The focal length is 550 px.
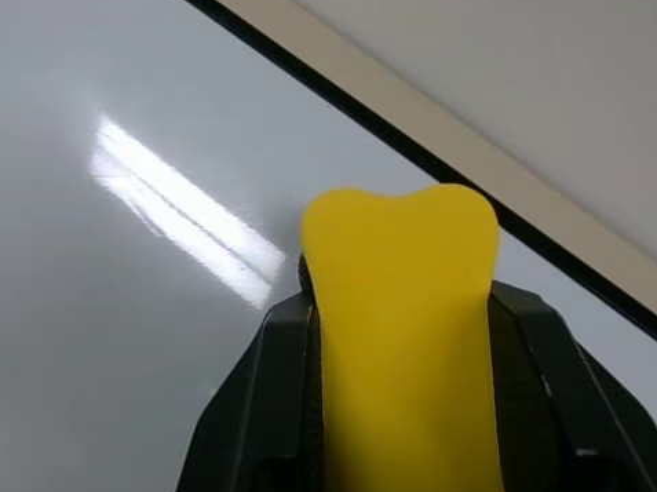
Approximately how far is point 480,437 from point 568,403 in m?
0.022

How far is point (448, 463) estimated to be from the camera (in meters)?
0.080

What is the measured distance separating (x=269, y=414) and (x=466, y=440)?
1.35 inches

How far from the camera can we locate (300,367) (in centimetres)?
7.0

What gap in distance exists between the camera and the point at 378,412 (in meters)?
0.083

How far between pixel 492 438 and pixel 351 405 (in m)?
0.022

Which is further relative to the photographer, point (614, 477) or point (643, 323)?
point (643, 323)

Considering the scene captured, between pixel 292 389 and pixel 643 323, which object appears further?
pixel 643 323

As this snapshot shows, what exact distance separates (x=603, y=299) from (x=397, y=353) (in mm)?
62

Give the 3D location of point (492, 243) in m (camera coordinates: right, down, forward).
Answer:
(0.029, 0.000, 0.095)

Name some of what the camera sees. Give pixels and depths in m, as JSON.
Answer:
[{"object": "eraser", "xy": [404, 382], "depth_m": 0.085}]

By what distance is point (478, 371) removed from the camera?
0.282 feet

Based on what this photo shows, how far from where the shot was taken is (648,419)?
0.211ft

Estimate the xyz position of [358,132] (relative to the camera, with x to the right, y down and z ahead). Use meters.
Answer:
(0.007, -0.027, 0.128)

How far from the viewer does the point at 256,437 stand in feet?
0.205

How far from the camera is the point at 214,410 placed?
0.224 ft

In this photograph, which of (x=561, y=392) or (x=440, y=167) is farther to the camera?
(x=440, y=167)

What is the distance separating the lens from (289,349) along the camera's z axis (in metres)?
0.074
